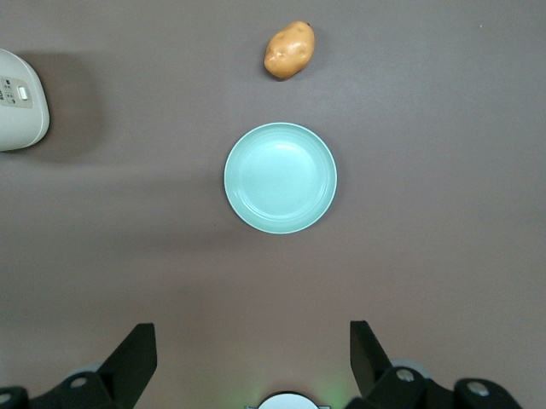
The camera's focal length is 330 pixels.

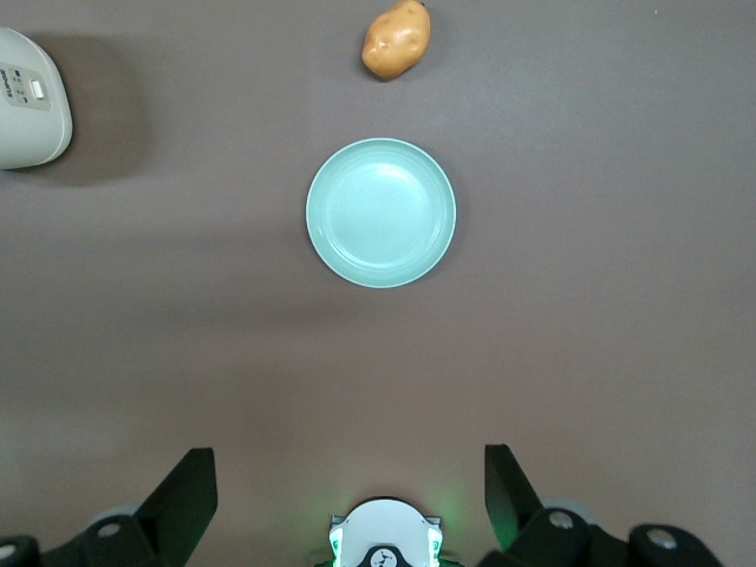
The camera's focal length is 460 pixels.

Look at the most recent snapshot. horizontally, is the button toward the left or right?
left
